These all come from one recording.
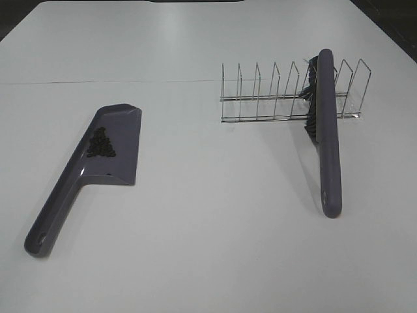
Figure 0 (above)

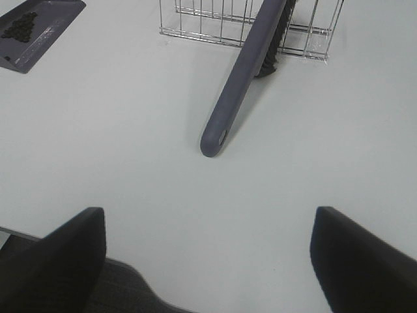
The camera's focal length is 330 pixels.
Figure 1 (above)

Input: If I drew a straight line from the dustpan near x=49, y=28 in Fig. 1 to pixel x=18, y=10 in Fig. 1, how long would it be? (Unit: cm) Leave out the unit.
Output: 8.5
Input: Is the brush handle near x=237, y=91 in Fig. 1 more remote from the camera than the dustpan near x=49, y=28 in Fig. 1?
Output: nope
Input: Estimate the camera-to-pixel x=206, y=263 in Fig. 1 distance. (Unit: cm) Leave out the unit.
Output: 33.9
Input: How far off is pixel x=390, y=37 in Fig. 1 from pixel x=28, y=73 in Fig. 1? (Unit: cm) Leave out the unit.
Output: 62.5
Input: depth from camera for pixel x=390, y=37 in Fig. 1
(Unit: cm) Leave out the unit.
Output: 60.1
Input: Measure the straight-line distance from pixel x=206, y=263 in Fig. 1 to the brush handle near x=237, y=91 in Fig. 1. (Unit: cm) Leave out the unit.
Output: 21.2
